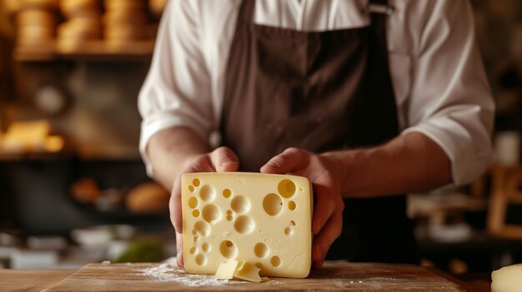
Prompt: Give me the depth of the block of cheese @ 247,222. Use meters. Number only.
Response: 1.35

Prompt: What is the longest dimension of the block of cheese @ 247,222, in meters? Number only.
Response: 0.19

